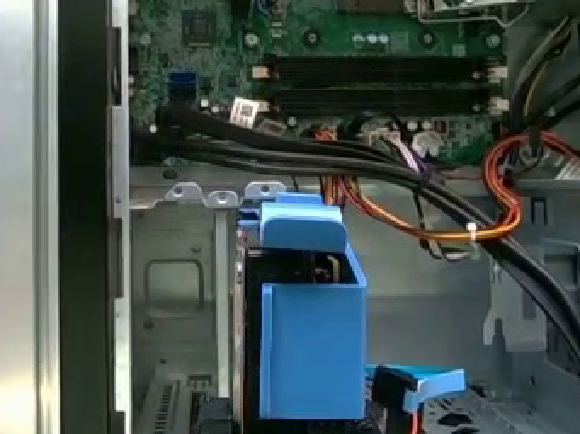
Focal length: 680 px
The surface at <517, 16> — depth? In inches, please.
About 16.6 in

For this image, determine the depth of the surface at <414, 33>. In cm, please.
About 42.7 cm

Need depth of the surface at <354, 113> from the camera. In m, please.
About 0.419 m

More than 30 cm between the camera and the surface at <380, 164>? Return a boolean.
True

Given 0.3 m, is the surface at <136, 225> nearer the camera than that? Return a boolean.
False

